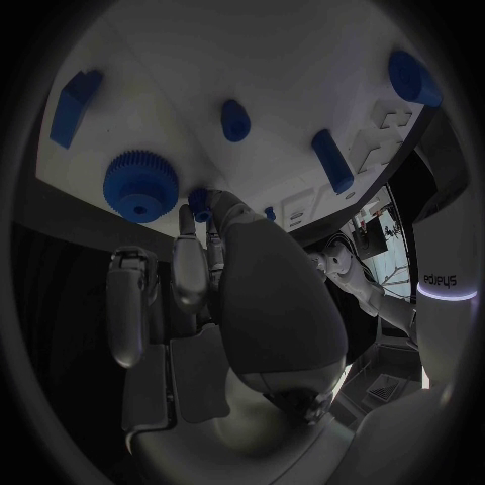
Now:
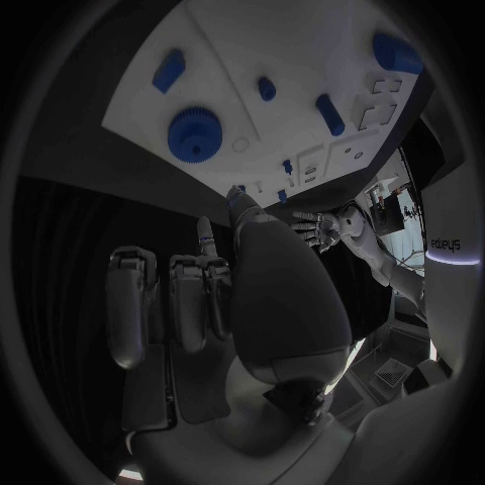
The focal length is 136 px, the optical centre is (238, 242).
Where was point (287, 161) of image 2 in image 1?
[269, 208]
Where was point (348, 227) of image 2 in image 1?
[335, 266]
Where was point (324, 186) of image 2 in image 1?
[310, 225]
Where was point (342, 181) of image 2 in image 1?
[328, 219]
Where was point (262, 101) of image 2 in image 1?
[227, 141]
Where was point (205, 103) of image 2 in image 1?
[147, 144]
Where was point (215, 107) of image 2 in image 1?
[163, 149]
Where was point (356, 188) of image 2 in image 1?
[342, 221]
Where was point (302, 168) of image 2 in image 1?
[287, 214]
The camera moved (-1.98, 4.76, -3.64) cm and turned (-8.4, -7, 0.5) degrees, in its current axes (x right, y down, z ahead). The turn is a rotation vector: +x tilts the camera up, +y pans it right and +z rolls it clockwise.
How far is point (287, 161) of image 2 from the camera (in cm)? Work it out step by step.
Same point in image 1: (269, 208)
Lens distortion: too large to triangulate
Estimated depth ~ 21.3 cm
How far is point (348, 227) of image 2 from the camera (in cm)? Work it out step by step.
Same point in image 1: (335, 266)
Lens distortion: too large to triangulate
Estimated depth ~ 38.1 cm
